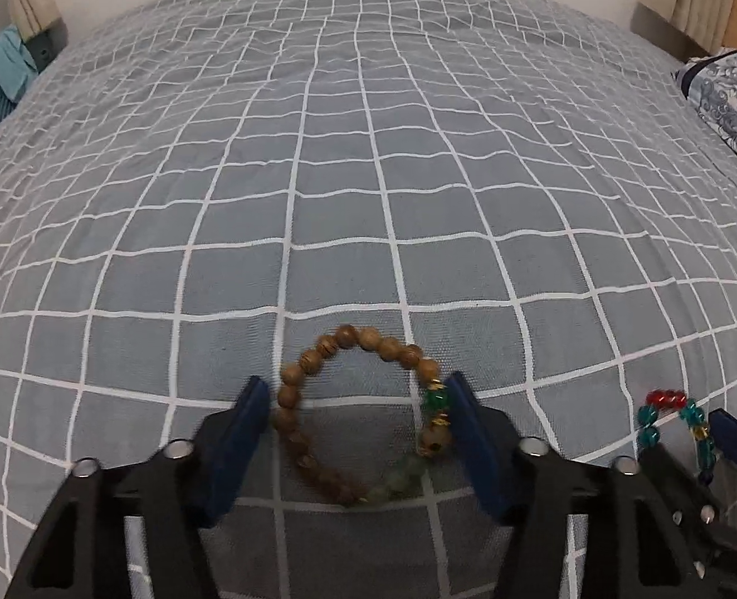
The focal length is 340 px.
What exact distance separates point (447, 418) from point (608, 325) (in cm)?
9.5

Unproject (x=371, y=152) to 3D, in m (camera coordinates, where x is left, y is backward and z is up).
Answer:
(-0.002, -0.198, 0.090)

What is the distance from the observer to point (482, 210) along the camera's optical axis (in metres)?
0.168

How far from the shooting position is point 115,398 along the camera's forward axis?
106 millimetres

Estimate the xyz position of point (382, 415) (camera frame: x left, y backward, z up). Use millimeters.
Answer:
(-5, -108, -38)

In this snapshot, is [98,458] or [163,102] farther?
[163,102]

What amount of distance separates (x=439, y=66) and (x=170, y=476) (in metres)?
0.403

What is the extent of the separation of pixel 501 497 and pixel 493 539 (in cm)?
4.4

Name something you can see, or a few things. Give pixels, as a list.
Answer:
- wooden bracelet [336,347]

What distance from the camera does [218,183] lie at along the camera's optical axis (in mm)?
178

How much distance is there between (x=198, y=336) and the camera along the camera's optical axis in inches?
4.85

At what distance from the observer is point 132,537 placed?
0.254 feet

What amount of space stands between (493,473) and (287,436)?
0.213 ft

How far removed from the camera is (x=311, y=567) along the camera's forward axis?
8.1 cm

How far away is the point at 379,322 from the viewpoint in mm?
128

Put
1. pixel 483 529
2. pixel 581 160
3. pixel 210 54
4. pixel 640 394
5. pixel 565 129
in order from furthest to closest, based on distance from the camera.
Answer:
pixel 210 54, pixel 565 129, pixel 581 160, pixel 640 394, pixel 483 529

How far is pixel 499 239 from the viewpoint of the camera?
15.6 centimetres

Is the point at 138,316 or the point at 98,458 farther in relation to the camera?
the point at 138,316
